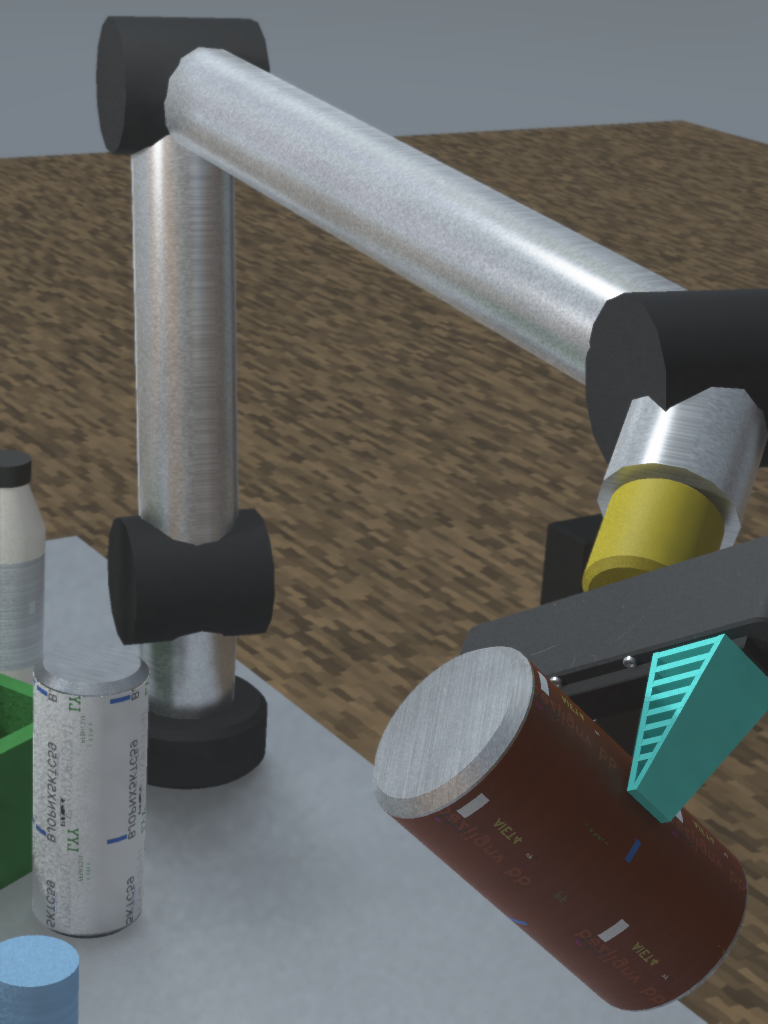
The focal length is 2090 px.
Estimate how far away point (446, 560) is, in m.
3.21
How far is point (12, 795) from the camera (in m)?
1.02
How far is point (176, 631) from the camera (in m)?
1.12
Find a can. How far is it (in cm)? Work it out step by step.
Pixel: (89, 788)
Opposite edges: (89, 937), (91, 642)
Apparent size = √((91 - 89)² + (937 - 642)²) = 295 px
Actual size ≈ 14.0 cm
Depth = focal length · actual size / apparent size = 2090 · 14.0 / 295 = 99.2 cm
